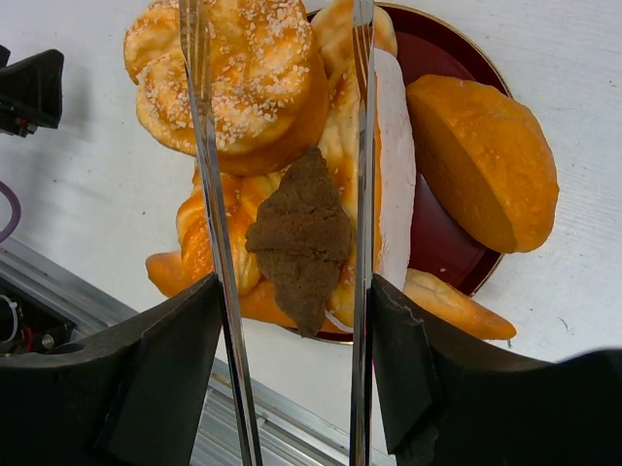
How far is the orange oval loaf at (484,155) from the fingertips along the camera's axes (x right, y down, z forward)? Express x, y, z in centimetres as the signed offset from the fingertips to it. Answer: [11.3, -6.8, 8.5]
